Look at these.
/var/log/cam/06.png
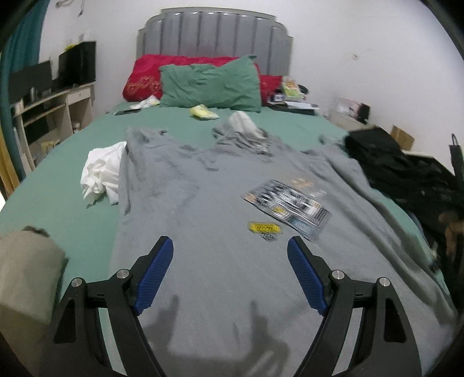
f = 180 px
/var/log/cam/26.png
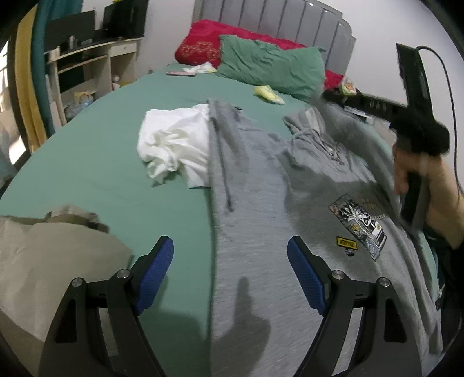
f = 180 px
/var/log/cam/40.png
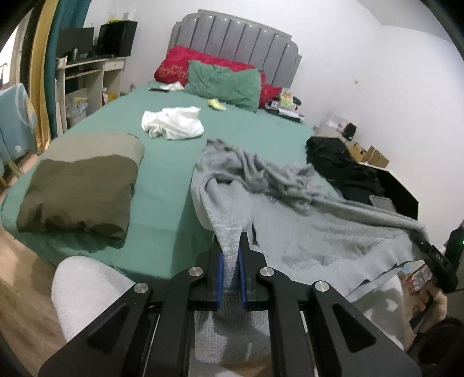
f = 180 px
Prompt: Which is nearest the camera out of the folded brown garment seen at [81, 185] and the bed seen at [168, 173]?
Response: folded brown garment

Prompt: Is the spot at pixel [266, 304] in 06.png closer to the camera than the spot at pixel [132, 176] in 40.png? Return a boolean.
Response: true

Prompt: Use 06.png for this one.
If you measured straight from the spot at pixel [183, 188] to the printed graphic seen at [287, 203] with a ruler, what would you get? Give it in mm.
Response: 182

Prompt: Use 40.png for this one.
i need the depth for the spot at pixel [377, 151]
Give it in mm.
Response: 1441

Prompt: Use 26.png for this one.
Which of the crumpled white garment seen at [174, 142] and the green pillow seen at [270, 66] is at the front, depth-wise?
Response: crumpled white garment

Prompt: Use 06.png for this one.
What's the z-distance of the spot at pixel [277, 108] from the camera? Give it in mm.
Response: 1023

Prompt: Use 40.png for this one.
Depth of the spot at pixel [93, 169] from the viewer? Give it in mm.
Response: 268

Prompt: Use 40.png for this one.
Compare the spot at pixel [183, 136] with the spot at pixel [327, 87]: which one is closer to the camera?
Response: spot at pixel [183, 136]

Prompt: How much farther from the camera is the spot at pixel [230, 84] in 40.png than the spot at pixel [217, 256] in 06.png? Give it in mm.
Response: 945

